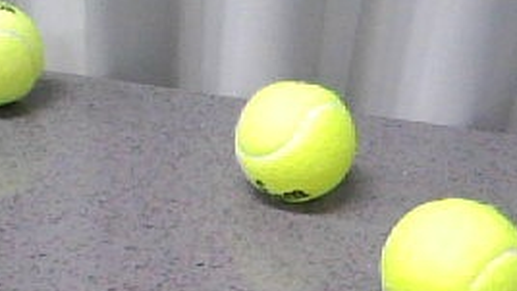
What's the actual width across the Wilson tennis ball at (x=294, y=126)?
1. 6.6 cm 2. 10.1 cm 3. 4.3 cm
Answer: 1
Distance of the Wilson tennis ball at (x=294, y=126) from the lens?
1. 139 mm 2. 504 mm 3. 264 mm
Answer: 2
